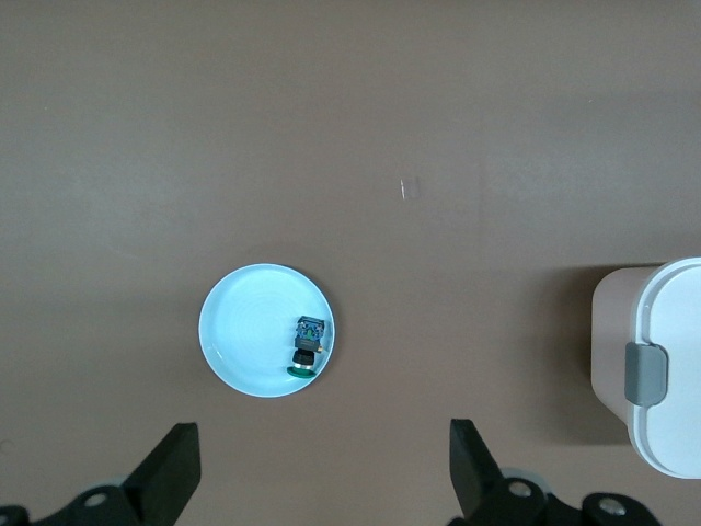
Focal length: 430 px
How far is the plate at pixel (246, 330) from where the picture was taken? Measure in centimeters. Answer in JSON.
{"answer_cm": 58.9}
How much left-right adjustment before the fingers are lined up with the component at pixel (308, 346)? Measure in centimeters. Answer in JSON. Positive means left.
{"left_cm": 5.1}
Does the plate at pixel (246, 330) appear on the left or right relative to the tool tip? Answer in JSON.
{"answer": "left"}
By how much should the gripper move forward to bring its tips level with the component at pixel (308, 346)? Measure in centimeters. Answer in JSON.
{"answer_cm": 39.3}
